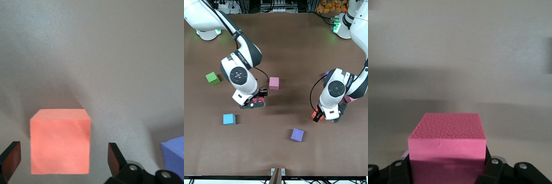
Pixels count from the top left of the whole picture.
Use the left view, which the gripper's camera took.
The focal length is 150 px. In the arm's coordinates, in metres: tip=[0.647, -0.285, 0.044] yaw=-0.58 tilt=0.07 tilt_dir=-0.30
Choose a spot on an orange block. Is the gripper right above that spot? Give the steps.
Orange block: pixel (60, 141)
Going straight down, the gripper lands at: (64, 149)
Error right in the picture: about -0.003 m
Error up in the picture: about 0.016 m
Picture right, in the arm's axes = (cos(yaw), sin(yaw)) = (cos(-0.58), sin(-0.58)) = (0.836, -0.548)
Picture up, in the arm's axes = (-sin(yaw), cos(yaw)) = (0.548, 0.836)
Move = error right * picture right + error up * picture up = -0.003 * (0.836, -0.548) + 0.016 * (0.548, 0.836) = (0.006, 0.015) m
Target = tip + move = (0.647, -0.285) + (0.006, 0.015) = (0.653, -0.270) m
Distance to move = sqrt(0.006^2 + 0.015^2) = 0.016 m
Lined up (within 0.02 m)? 0.016 < 0.02, so yes
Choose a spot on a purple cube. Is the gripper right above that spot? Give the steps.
Purple cube: pixel (180, 157)
Going straight down, the gripper lands at: (64, 149)
Error right in the picture: about 0.142 m
Error up in the picture: about -0.021 m
Picture right, in the arm's axes = (cos(yaw), sin(yaw)) = (cos(-0.58), sin(-0.58)) = (0.836, -0.548)
Picture up, in the arm's axes = (-sin(yaw), cos(yaw)) = (0.548, 0.836)
Move = error right * picture right + error up * picture up = 0.142 * (0.836, -0.548) + (-0.021) * (0.548, 0.836) = (0.107, -0.095) m
Target = tip + move = (0.647, -0.285) + (0.107, -0.095) = (0.754, -0.380) m
Distance to move = sqrt(0.107^2 + (-0.095)^2) = 0.143 m
Lined up (within 0.02 m)? 0.143 >= 0.02, so no
